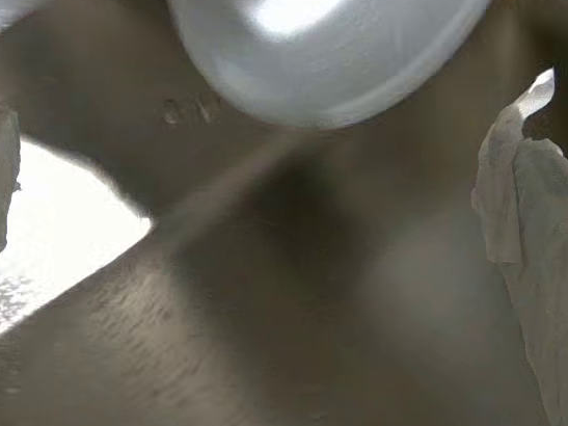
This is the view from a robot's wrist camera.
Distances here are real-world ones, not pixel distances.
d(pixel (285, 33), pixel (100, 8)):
71 mm
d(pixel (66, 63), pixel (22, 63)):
16 mm
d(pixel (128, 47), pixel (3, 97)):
47 mm
